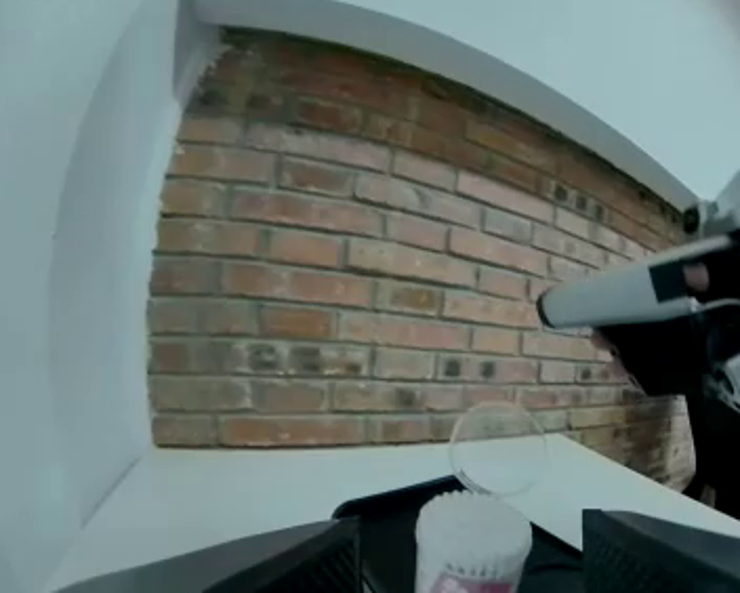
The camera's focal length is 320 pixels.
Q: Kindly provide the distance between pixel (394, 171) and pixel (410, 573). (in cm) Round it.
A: 56
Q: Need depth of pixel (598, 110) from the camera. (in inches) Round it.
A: 19
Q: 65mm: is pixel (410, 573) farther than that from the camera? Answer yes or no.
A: Yes
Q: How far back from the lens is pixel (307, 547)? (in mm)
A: 63
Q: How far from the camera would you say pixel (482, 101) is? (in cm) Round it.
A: 59
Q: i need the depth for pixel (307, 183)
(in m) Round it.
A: 0.53
